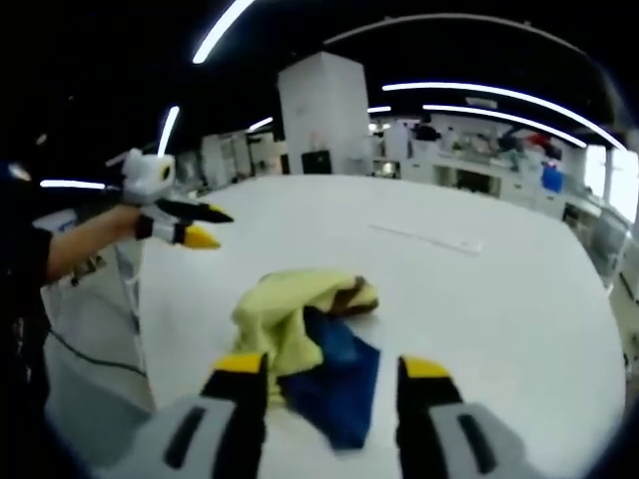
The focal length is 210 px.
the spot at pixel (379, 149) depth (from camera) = 2.39 meters
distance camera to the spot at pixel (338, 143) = 2.62 meters
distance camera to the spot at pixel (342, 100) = 2.41 meters
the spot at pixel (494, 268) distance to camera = 0.31 meters
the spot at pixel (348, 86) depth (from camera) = 2.38 meters
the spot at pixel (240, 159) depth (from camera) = 5.15 meters
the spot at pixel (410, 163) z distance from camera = 2.07 meters
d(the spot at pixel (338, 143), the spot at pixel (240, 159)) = 3.89 meters
